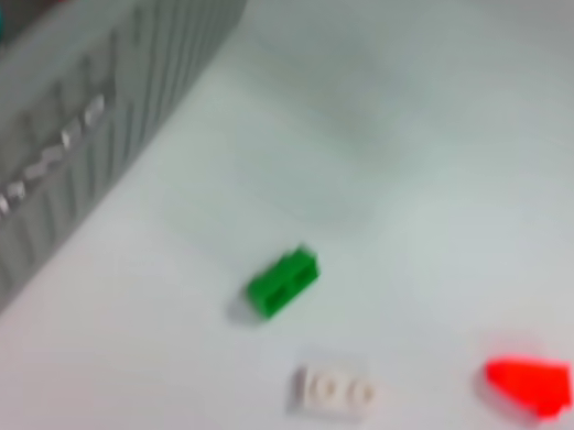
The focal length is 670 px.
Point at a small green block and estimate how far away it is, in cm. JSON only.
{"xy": [277, 287], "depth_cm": 27.3}
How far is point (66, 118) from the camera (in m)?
0.167
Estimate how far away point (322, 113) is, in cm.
32.5
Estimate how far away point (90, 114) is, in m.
0.182
